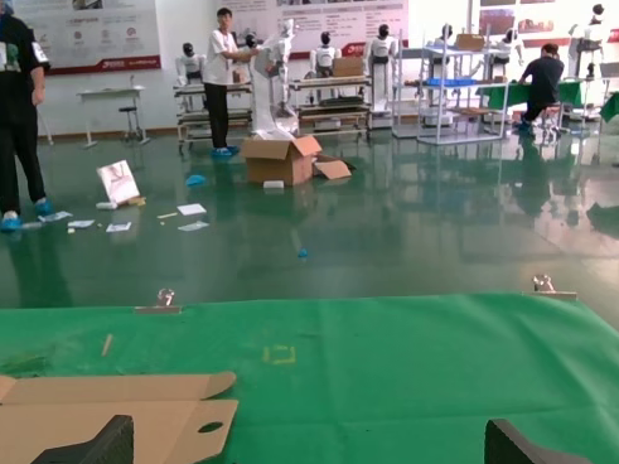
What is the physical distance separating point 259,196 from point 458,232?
71.44 inches

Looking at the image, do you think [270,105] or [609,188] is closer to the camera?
[609,188]

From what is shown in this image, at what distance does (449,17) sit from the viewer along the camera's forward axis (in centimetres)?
678.7

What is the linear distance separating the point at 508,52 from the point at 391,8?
1669mm

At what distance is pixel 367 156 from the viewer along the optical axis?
5.743m

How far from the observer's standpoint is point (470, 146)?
6.236 meters

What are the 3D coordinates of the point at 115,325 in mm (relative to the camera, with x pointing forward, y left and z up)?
(710, 284, -138)

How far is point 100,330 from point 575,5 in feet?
25.014

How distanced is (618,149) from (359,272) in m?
4.425

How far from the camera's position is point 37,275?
284.6cm

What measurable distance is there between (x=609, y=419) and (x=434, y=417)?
171 mm

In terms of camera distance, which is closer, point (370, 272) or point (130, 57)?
point (370, 272)

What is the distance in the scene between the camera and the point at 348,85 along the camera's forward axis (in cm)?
671.4

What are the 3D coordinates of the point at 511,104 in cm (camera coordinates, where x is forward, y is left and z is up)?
(636.3, -255.7, 162.8)

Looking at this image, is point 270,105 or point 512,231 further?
point 270,105

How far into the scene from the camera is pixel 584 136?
6.534 m

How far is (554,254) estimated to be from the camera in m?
3.160

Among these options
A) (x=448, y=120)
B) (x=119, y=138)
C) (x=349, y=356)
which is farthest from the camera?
(x=119, y=138)

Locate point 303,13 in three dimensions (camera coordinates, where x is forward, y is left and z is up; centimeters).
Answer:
(683.7, 8.8, 306.9)

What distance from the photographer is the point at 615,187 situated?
4481 mm

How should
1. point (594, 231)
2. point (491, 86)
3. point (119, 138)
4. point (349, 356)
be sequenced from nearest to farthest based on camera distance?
1. point (349, 356)
2. point (594, 231)
3. point (491, 86)
4. point (119, 138)

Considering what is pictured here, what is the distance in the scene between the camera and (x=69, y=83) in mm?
6904

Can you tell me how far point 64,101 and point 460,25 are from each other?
5731mm
